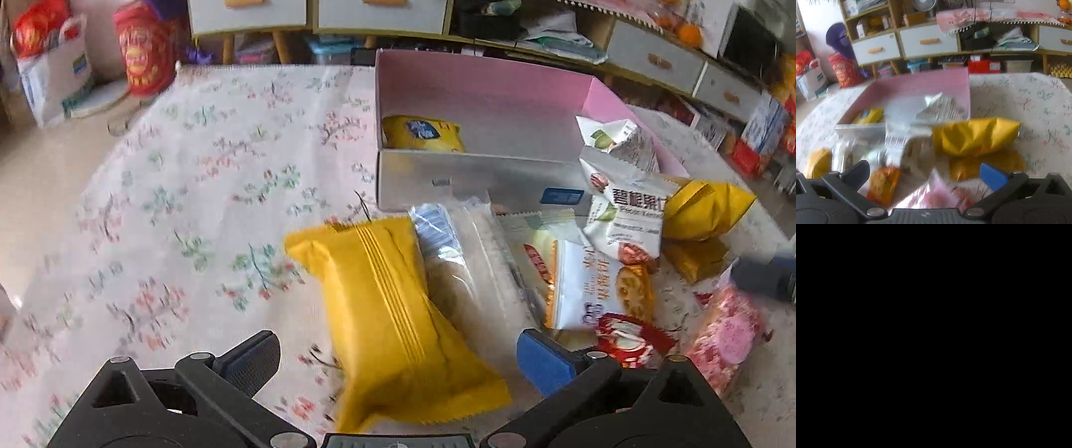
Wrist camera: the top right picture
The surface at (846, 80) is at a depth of 53.4 inches.
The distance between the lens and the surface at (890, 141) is 8.8 inches.
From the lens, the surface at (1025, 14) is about 33.7 inches away.
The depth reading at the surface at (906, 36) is 40.9 inches.
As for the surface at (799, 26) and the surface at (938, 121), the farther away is the surface at (799, 26).
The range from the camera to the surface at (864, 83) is 55.0 inches.
